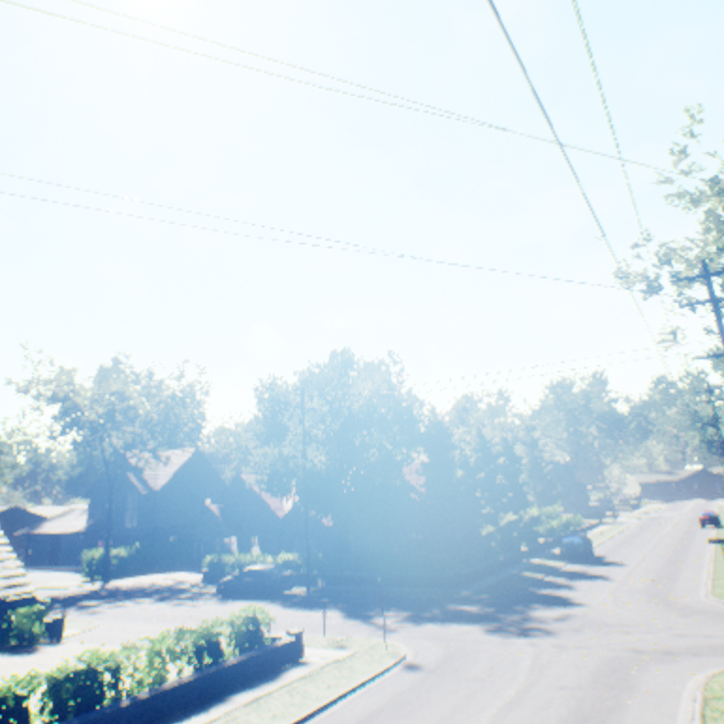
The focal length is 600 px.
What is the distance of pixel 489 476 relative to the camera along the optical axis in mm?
47591

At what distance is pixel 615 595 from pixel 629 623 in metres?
6.56

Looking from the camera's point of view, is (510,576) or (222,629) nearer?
(222,629)

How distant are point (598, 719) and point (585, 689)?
7.50 ft

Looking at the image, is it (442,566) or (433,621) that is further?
(442,566)

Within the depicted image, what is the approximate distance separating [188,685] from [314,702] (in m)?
3.55

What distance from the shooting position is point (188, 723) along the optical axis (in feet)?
55.2

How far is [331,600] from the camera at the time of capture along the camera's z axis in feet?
115

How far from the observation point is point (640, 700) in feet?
55.7

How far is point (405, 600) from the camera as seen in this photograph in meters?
33.8

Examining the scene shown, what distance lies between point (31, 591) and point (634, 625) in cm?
2133

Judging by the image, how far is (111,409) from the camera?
53905mm

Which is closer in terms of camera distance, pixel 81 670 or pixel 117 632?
pixel 81 670

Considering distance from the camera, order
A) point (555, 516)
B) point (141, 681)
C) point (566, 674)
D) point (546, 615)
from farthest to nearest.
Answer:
1. point (555, 516)
2. point (546, 615)
3. point (566, 674)
4. point (141, 681)

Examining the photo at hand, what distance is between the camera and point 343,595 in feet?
118

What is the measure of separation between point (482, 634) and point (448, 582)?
469 inches

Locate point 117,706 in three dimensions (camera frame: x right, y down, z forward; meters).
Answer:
(-6.04, 8.29, 16.08)

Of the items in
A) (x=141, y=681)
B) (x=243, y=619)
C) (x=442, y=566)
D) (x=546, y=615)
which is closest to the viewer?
(x=141, y=681)

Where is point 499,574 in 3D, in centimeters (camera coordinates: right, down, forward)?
(859, 1301, 4063)

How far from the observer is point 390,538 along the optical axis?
48.4 metres

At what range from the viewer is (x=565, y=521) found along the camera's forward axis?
213ft

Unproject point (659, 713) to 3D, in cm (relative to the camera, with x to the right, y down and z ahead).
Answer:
(708, 823, 1601)

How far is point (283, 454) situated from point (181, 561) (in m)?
24.6
